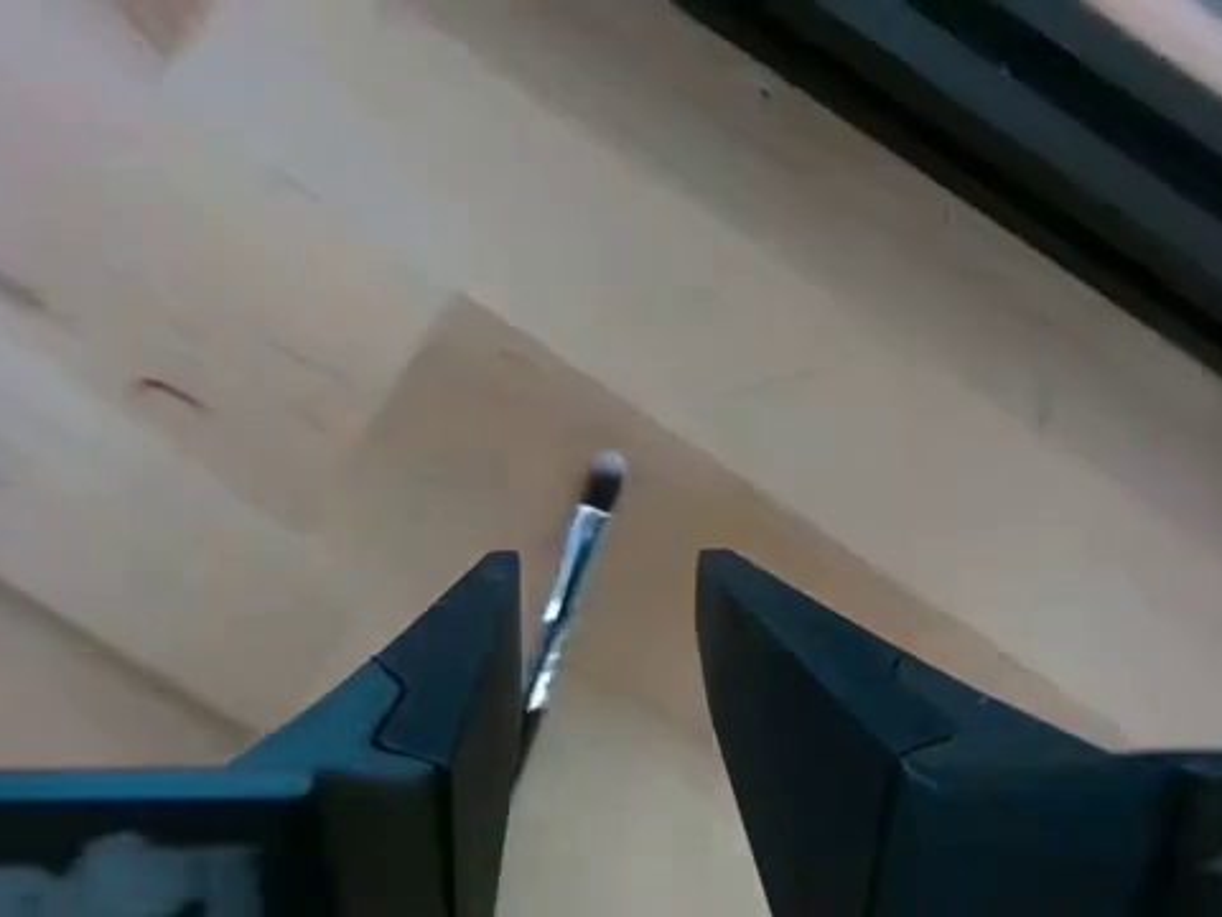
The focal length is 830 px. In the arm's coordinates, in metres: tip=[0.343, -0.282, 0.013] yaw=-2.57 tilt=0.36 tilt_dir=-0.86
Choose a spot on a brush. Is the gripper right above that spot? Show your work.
Brush: at (604, 480)
Going straight down, the gripper lands at: (620, 573)
Offset right in the image ≈ -0.002 m
Offset up in the image ≈ 0.014 m
Image right, in the arm's axes = (cos(yaw), sin(yaw)) = (cos(-2.57), sin(-2.57)) = (-0.841, -0.541)
Image up, in the arm's axes = (-sin(yaw), cos(yaw)) = (0.541, -0.841)
Move = offset right × image right + offset up × image up = -0.002 × (-0.841, -0.541) + 0.014 × (0.541, -0.841) = (0.009, -0.011) m
Target = tip + move = (0.343, -0.282) + (0.009, -0.011) = (0.352, -0.293) m
Distance to move = √(0.009² + (-0.011)²) = 0.014 m
Lined up (within 0.02 m)? 0.014 < 0.02, so yes
